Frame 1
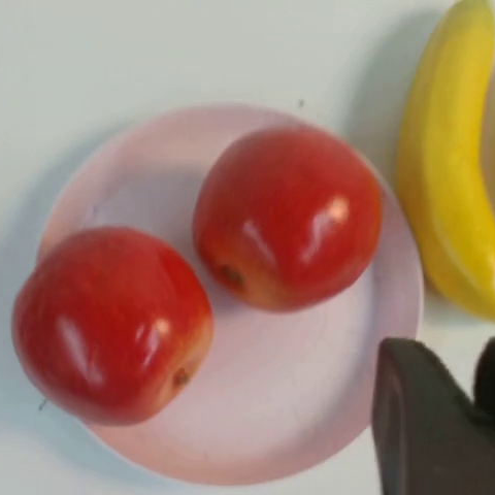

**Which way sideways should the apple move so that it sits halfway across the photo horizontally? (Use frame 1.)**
right

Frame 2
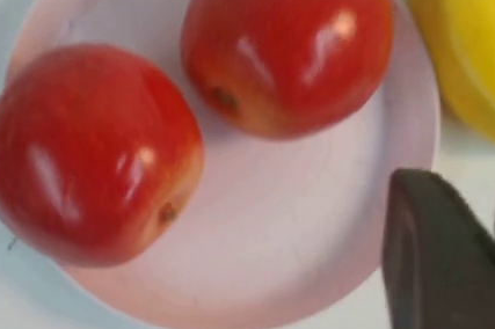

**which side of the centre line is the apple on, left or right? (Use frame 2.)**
left

